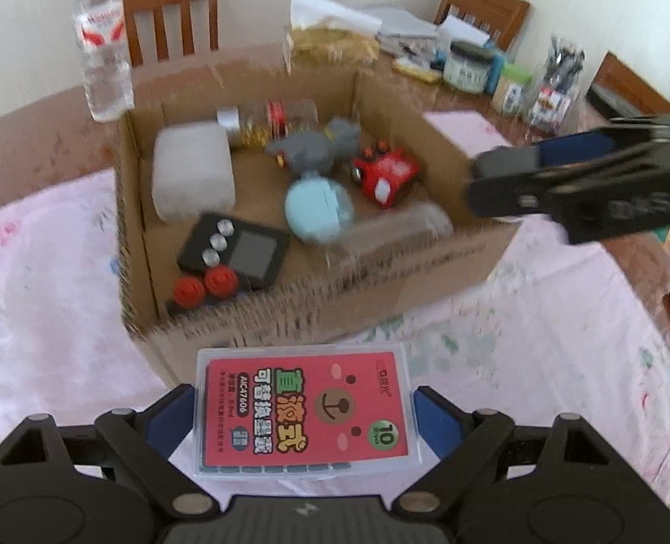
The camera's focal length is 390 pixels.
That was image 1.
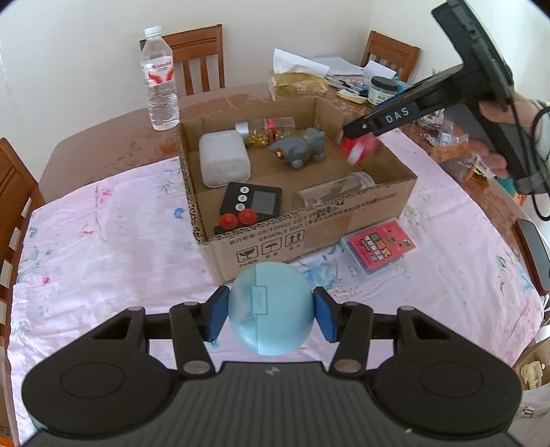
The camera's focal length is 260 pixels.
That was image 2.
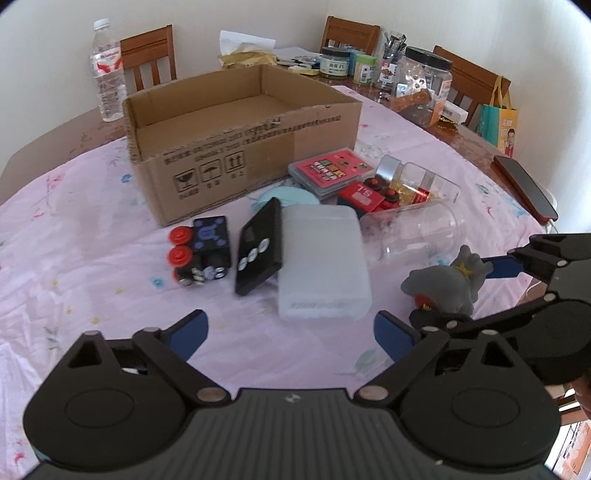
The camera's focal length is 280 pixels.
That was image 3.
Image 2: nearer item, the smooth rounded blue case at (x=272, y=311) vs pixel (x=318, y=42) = smooth rounded blue case at (x=272, y=311)
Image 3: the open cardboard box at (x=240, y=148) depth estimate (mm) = 234
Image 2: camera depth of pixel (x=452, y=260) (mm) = 282
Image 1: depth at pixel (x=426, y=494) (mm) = 60
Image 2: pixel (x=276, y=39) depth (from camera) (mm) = 1070
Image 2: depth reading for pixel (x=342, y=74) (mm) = 1043
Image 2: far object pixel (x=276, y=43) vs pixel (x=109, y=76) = pixel (x=276, y=43)
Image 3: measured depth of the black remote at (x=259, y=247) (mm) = 199
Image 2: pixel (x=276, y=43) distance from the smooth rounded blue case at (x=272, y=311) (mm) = 1416
